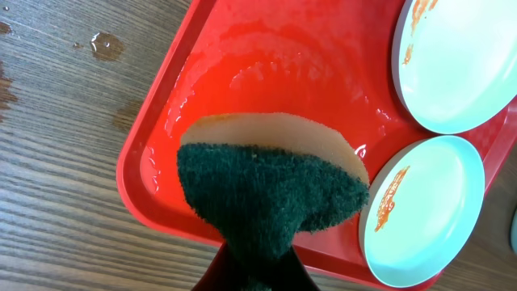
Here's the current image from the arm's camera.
Q: Operator here: in the gripper camera, should I jog up or down to aim at the sponge at (271,186)?
A: To line up on the sponge at (271,186), the camera view shows the gripper should go up.
